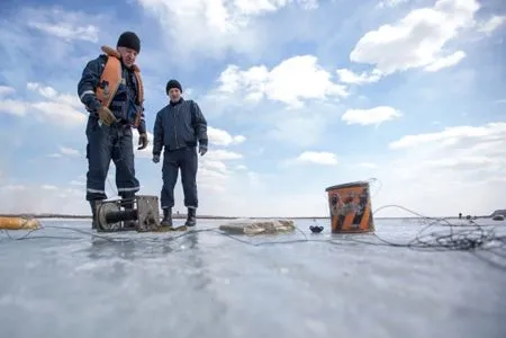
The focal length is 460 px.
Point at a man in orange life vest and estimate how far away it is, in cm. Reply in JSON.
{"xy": [114, 119], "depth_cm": 414.3}
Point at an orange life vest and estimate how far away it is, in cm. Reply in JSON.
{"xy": [116, 80], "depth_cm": 430.5}
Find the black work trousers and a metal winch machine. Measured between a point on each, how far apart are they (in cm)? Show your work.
Black work trousers: at (102, 159), depth ≈ 423.7 cm
Metal winch machine: at (128, 216), depth ≈ 421.2 cm
Difference in the image plane ≈ 58.1 cm
Depth difference = 423.7 - 421.2 = 2.5 cm
Straight-line distance = sqrt(difference in the image plane^2 + depth difference^2) = sqrt(58.1^2 + 2.5^2) = 58.2 cm
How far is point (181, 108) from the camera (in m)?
5.210
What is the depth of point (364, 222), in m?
3.975
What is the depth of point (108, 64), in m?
4.299
